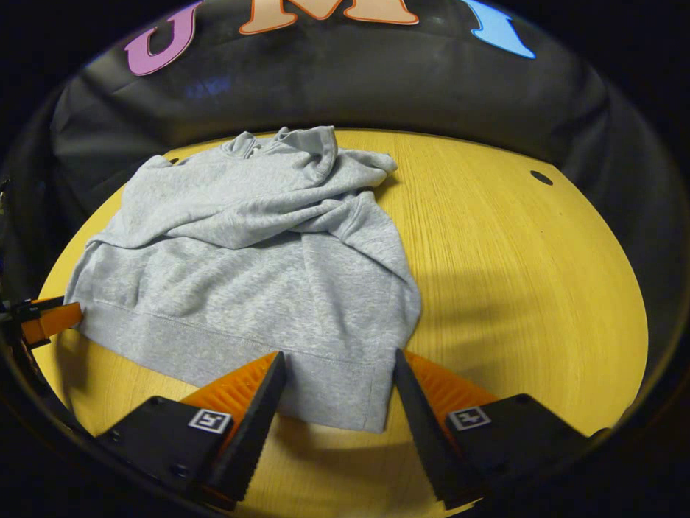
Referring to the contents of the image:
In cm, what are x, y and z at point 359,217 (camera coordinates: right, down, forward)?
(1.3, -3.9, 19.6)

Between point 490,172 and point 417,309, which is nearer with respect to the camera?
point 417,309

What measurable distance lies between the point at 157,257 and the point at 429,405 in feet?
0.88

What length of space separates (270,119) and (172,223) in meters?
0.38

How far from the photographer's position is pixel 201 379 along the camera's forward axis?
0.12 m

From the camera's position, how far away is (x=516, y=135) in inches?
13.97

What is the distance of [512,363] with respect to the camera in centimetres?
12.5

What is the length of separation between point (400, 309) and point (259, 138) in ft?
1.50

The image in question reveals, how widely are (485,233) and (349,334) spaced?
0.596ft

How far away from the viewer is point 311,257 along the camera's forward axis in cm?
18.2

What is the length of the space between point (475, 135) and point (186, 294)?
583mm

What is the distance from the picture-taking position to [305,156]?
0.26 metres

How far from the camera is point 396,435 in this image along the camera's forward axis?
0.10m

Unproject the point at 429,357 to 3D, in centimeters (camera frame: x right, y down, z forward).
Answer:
(5.6, 7.4, 13.7)

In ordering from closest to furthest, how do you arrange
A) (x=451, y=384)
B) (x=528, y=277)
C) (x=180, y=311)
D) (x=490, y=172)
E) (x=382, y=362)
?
(x=451, y=384) < (x=382, y=362) < (x=180, y=311) < (x=528, y=277) < (x=490, y=172)

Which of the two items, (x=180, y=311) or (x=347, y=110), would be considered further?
(x=347, y=110)

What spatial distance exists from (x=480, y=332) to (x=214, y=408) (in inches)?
6.78

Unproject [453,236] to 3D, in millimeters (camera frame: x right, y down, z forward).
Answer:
(106, -25, 213)

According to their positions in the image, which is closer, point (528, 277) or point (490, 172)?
point (528, 277)

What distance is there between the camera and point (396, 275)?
17.3 cm

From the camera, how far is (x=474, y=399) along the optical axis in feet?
0.24

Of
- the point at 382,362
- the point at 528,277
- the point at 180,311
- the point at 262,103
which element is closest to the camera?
the point at 382,362

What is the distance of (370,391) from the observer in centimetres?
11.8
